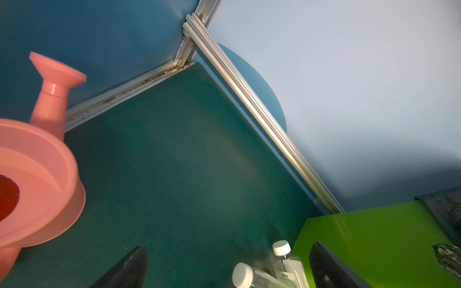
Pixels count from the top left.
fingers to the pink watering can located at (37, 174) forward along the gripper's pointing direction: 2.1 inches
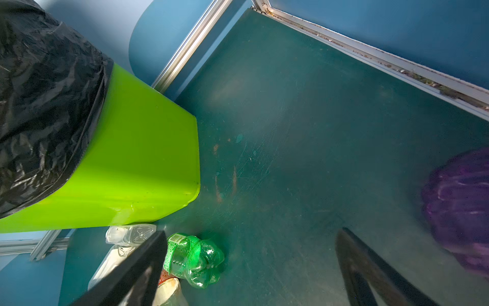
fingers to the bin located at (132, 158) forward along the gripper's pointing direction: 7.1 inches
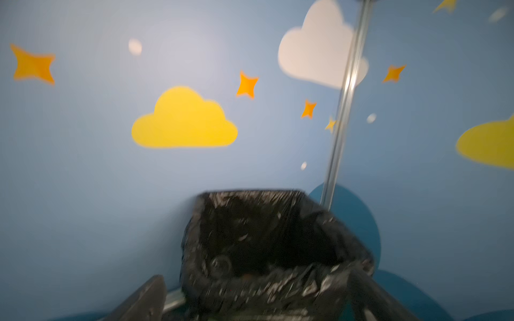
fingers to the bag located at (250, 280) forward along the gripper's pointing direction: 3.3 inches
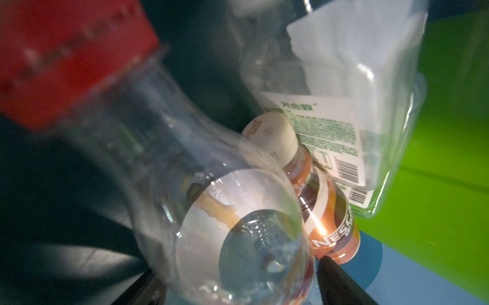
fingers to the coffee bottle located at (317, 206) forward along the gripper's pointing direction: 0.9 inches
